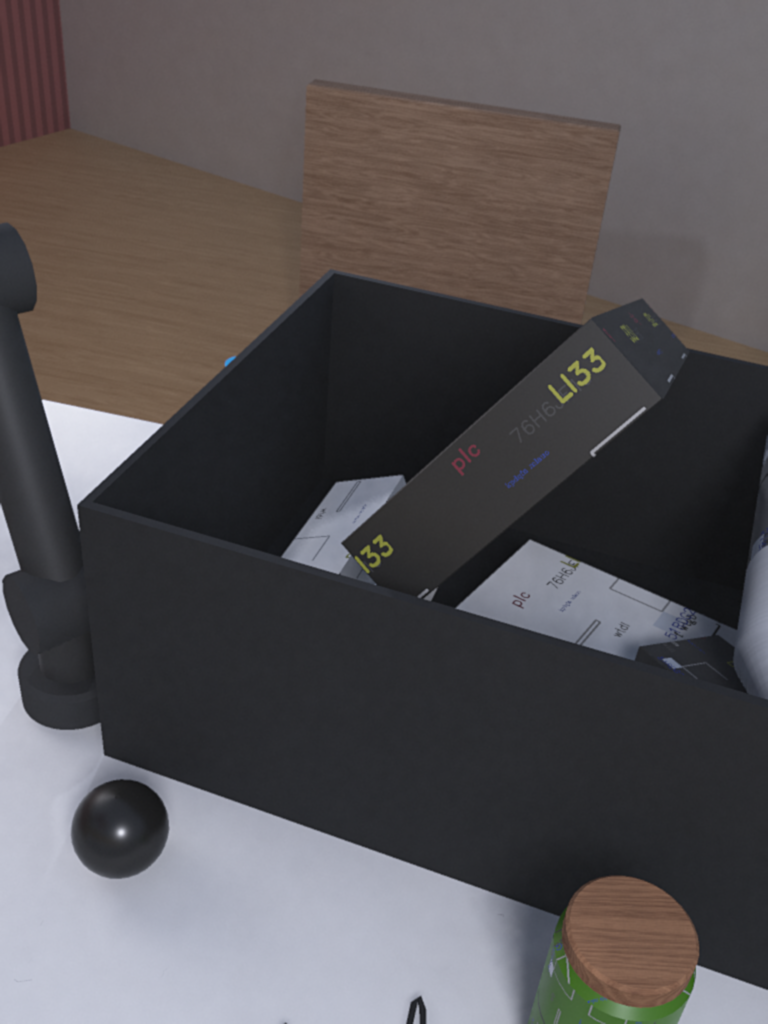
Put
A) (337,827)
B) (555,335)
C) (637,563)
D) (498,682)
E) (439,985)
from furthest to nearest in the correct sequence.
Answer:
1. (637,563)
2. (555,335)
3. (337,827)
4. (439,985)
5. (498,682)

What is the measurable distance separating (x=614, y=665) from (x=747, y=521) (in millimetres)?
426

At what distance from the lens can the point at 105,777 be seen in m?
0.754

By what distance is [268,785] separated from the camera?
2.374 ft

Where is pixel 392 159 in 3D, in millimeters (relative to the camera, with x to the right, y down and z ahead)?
(20, -830, 2538)

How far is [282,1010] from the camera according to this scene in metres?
0.627

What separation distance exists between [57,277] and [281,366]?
9.347ft

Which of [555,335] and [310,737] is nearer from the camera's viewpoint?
[310,737]

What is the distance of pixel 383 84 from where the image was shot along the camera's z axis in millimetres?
3775

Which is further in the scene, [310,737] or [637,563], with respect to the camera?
[637,563]

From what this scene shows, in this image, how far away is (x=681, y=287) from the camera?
3508 mm

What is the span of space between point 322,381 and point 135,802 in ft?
1.490

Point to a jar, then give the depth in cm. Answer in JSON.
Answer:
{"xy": [618, 957], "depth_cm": 53.2}

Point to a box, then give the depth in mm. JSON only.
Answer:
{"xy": [520, 449], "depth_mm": 605}

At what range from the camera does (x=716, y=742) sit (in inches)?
22.50

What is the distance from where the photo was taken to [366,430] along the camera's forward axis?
102.6 cm

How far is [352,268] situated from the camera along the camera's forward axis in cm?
271.8

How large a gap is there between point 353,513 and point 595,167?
72.74 inches

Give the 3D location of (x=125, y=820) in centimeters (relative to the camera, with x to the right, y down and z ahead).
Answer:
(-15.8, 18.8, 65.8)
